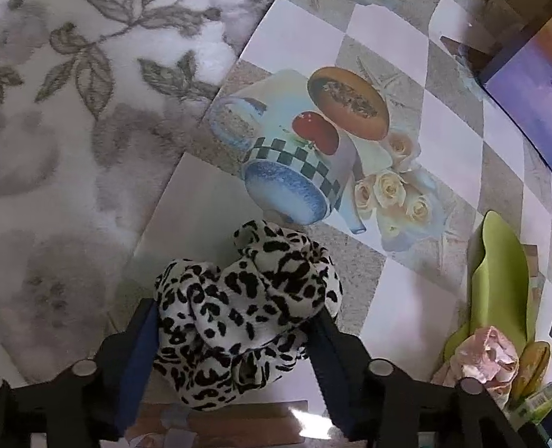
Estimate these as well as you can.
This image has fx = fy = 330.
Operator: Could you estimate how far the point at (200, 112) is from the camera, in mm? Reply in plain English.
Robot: From where the picture was taken, the point at (200, 112) is about 144 mm away.
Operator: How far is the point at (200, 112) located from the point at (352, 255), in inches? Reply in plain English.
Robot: The Euclidean distance from the point at (200, 112) to the point at (352, 255) measures 4.0 in.
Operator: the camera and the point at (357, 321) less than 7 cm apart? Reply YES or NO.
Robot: NO.
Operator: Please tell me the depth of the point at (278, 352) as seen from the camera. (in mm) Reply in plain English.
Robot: In this image, the depth of the point at (278, 352) is roughly 109 mm.
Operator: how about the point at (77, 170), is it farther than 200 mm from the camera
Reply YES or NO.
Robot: NO.
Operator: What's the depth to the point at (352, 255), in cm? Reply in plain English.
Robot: Measured from the camera, the point at (352, 255) is 15.8 cm away.
